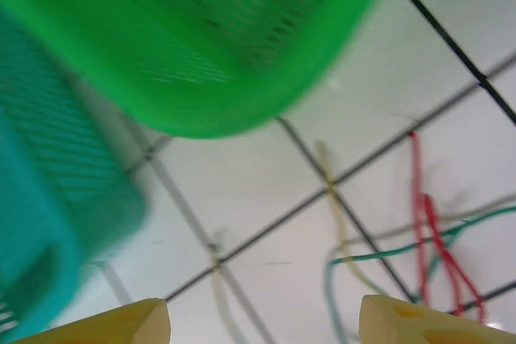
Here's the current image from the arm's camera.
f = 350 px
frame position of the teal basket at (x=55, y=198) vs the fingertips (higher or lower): higher
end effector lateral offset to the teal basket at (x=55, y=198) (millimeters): 99 to the left
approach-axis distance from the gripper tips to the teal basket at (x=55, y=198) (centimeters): 7.8
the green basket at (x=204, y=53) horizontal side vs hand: left
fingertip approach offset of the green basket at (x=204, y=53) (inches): 6.8
